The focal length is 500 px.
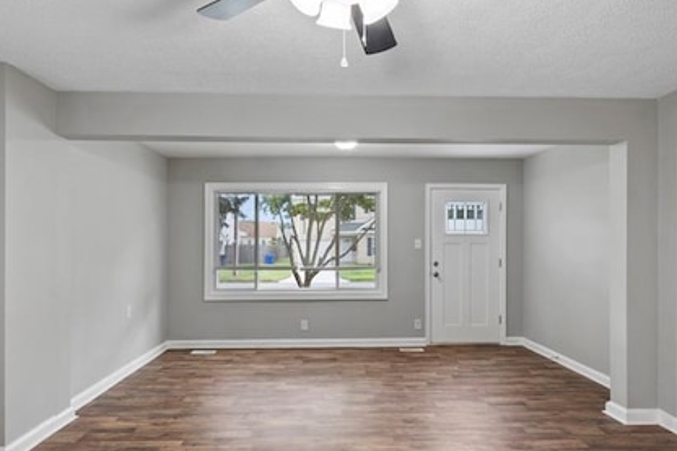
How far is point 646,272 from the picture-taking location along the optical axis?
364 cm

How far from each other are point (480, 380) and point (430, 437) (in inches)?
61.1

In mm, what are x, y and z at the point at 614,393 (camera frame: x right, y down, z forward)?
(2061, 1258, 3731)

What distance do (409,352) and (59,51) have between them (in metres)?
4.58

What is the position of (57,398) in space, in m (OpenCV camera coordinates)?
(-1.98, 1.22, 3.44)

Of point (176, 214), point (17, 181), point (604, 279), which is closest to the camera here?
point (17, 181)

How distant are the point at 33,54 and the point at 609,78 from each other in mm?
3449

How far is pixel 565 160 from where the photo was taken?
17.5 ft

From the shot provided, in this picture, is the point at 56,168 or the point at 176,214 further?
the point at 176,214

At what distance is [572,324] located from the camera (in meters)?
5.11

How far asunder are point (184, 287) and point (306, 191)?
1.91m

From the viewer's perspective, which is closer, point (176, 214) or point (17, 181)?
point (17, 181)

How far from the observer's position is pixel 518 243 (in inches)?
250

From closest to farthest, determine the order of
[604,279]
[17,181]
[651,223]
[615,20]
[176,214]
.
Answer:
1. [615,20]
2. [17,181]
3. [651,223]
4. [604,279]
5. [176,214]

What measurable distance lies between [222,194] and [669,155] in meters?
4.64

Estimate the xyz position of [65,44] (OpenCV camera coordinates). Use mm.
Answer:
(-1454, -959, 2672)

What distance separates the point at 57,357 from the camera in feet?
11.3

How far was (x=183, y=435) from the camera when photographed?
3319mm

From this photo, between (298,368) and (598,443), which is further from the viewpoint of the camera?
(298,368)

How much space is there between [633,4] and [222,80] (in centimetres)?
227

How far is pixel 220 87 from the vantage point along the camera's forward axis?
3.38 metres

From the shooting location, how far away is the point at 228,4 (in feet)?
5.70

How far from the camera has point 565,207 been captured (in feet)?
17.4
